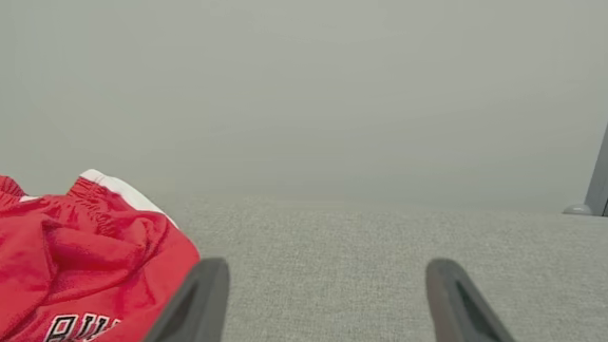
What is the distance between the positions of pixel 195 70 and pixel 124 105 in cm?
12.0

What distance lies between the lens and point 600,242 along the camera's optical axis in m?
0.342

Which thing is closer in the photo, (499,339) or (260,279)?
(499,339)

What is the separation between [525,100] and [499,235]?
1.104ft

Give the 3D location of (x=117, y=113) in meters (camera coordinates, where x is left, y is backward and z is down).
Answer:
(0.255, -0.749, -0.077)

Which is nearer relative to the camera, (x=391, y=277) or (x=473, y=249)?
(x=391, y=277)

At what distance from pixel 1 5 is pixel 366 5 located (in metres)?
0.473

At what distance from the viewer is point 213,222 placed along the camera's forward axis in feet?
1.263

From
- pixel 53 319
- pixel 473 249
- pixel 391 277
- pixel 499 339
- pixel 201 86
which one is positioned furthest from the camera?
pixel 201 86

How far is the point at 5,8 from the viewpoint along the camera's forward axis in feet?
2.357

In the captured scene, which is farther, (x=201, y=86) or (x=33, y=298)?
(x=201, y=86)

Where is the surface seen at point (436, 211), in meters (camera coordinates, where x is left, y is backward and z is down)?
(-0.105, -0.399, 0.032)

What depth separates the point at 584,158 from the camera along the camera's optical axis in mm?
645

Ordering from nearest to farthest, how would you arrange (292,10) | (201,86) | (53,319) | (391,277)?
1. (53,319)
2. (391,277)
3. (292,10)
4. (201,86)

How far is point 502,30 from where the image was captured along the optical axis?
0.608 m

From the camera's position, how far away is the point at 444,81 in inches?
25.32

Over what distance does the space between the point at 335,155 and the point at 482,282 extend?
1.407ft

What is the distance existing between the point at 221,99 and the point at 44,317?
0.492m

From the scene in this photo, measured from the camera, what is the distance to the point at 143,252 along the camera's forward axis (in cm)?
29.6

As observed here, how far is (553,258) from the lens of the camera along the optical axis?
0.321 meters

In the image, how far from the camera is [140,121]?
747mm

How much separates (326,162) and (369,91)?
0.373 feet

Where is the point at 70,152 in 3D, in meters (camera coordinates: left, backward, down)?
(0.339, -0.788, -0.024)
